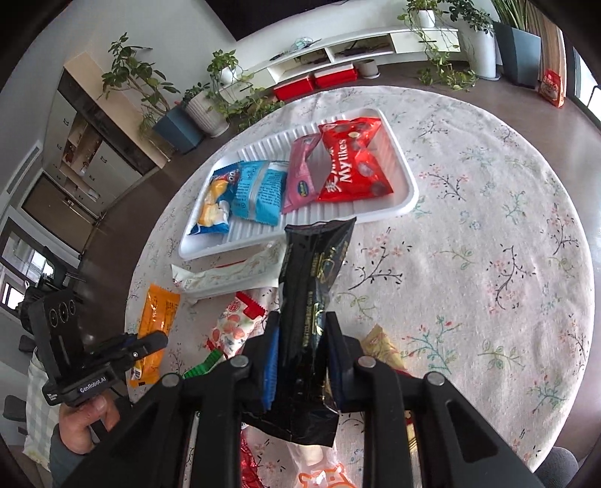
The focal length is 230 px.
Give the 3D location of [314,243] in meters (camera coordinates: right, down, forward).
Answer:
(0.007, -0.010, 0.128)

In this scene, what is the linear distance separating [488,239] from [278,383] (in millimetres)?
192

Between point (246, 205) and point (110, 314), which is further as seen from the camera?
point (110, 314)

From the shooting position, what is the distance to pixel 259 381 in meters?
0.072

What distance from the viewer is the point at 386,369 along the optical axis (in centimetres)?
7.3

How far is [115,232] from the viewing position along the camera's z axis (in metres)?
2.403

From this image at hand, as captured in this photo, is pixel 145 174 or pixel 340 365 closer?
pixel 340 365

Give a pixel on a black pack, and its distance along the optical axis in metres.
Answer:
[311, 285], 0.113 metres

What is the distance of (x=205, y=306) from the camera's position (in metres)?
0.247

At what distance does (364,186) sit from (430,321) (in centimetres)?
13.3

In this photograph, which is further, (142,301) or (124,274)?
(124,274)

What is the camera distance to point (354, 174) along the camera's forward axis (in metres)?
0.201

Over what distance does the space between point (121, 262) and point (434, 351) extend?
2.596 m

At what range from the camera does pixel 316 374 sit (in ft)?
0.307

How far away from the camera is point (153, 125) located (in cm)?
178.9

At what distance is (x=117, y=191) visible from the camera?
9.481 ft

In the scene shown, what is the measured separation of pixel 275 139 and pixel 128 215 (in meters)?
3.061

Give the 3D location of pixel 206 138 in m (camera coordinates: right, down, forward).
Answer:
(-1.043, -1.343, 2.119)

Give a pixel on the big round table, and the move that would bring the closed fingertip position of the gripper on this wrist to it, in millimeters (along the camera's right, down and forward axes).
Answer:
(488, 225), offset (164, -68, 22)

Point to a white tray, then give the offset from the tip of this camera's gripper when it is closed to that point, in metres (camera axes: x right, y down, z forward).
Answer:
(407, 195), offset (0.086, -0.090, 0.040)
